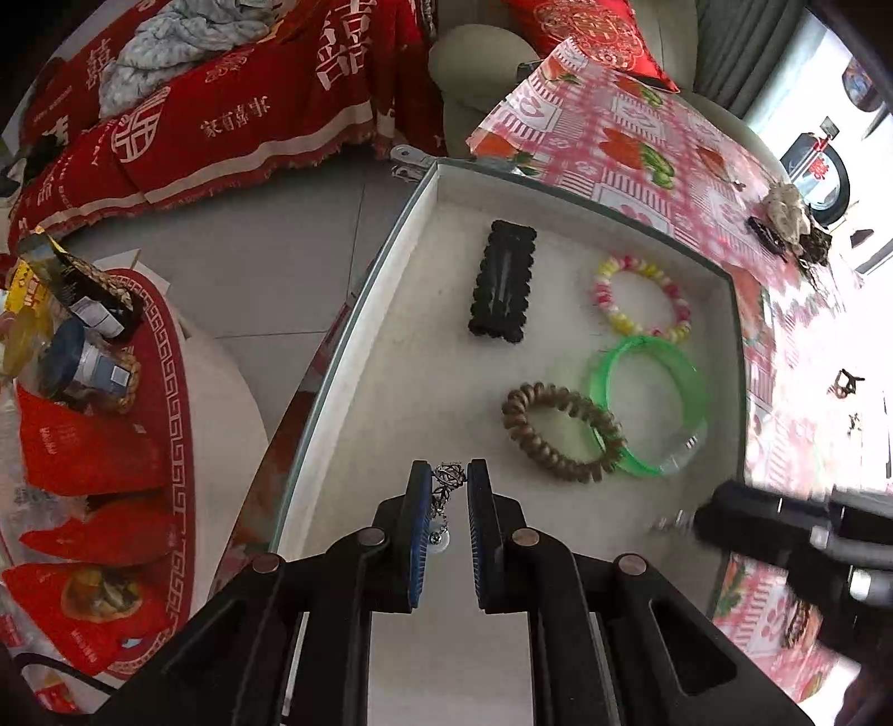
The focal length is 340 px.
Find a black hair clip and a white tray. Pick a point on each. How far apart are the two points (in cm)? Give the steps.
Black hair clip: at (503, 278), depth: about 17.7 cm
White tray: at (411, 386), depth: about 16.4 cm
Offset in the image plane: about 7.5 cm
Depth offset = 17.7 - 16.4 = 1.3 cm
Distance = sqrt(offset in the image plane^2 + depth offset^2) = sqrt(7.5^2 + 1.3^2) = 7.6 cm
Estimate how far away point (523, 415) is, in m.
0.148
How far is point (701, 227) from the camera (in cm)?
22.8
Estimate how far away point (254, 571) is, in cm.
6.2
